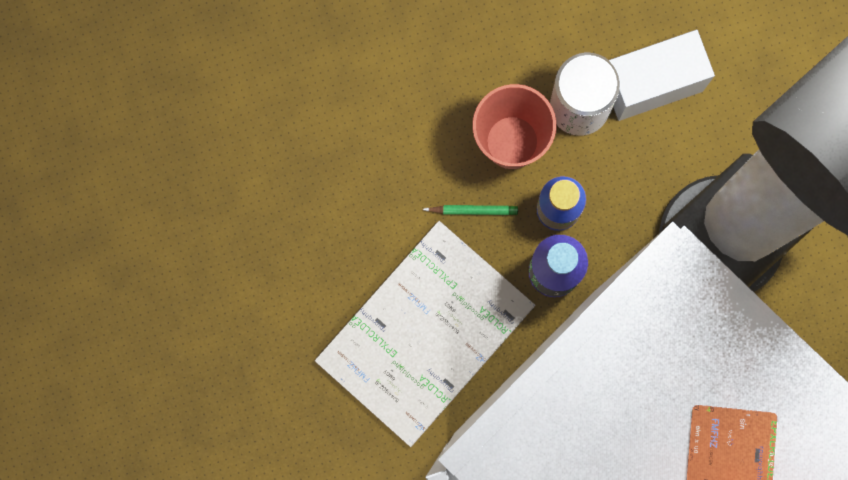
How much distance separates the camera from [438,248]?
1571mm

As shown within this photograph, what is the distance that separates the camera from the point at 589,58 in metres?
1.473

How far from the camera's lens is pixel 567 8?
5.262 ft

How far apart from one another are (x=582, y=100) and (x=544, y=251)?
161mm

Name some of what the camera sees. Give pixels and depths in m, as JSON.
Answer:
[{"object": "can", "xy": [584, 93], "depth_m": 1.469}, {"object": "pen", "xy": [475, 210], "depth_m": 1.573}]

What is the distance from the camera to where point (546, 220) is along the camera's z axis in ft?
5.022

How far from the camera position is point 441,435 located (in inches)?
61.37

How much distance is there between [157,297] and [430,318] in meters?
0.303

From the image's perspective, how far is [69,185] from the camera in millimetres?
1604

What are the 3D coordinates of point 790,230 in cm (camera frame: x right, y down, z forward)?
(29.8, -0.8, 117.0)

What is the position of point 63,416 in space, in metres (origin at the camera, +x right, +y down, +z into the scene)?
(-0.395, 0.194, 1.577)

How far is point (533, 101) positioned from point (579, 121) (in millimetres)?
54

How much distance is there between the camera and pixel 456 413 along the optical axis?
5.120 feet

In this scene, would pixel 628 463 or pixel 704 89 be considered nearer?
pixel 628 463

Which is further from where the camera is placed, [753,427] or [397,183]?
[397,183]

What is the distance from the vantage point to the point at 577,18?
1.602m

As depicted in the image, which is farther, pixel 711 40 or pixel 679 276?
pixel 711 40

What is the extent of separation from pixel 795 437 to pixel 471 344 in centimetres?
67.1
